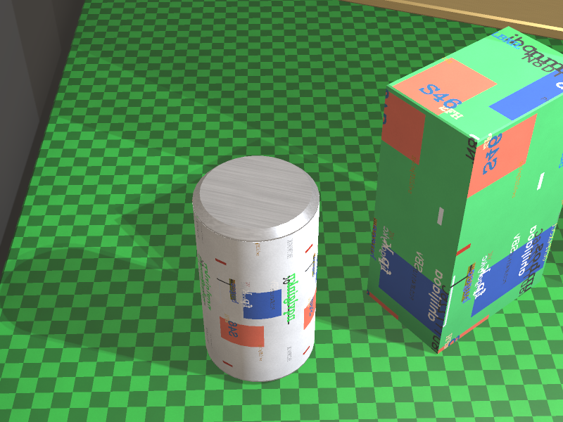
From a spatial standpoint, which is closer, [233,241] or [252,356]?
[233,241]

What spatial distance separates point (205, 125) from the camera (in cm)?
69.5

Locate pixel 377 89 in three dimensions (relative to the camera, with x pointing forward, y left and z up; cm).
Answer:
(73.2, -8.1, 10.2)

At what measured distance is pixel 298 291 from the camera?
465 millimetres

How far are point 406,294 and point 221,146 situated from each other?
8.63 inches

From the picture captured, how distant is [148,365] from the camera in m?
0.518

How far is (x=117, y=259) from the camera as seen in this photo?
1.916 ft

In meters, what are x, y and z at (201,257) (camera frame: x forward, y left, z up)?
(0.460, 0.042, -0.024)

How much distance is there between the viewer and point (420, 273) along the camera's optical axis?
50.1 cm

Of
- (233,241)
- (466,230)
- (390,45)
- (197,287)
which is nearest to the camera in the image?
(233,241)

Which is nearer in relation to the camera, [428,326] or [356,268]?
[428,326]

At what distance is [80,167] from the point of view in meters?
0.657

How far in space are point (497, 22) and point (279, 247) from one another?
45.9cm

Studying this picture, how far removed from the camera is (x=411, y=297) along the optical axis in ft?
1.704

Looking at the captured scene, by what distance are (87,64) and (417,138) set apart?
0.404 metres

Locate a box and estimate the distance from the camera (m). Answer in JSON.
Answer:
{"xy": [467, 185], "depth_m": 0.435}

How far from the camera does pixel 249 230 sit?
0.428 meters

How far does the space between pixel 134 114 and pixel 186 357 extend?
0.841 ft
